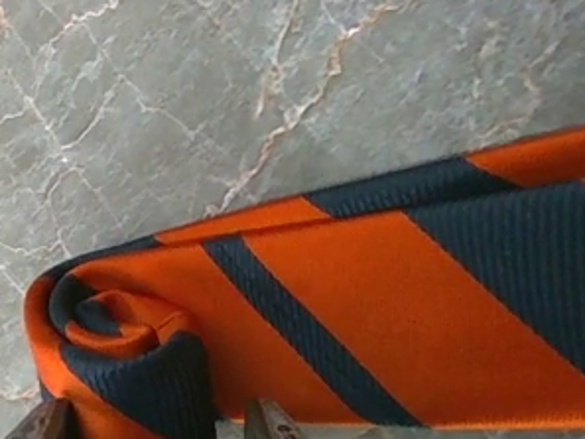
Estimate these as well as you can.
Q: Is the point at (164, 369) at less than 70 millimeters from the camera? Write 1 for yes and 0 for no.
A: 0
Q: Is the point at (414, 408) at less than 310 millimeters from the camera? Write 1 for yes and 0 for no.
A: 1
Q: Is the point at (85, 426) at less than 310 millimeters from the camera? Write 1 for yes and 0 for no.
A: 1
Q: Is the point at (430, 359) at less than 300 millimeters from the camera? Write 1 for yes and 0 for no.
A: 1
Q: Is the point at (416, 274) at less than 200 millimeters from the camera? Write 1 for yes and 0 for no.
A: 1
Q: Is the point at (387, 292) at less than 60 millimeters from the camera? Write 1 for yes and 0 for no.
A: 0
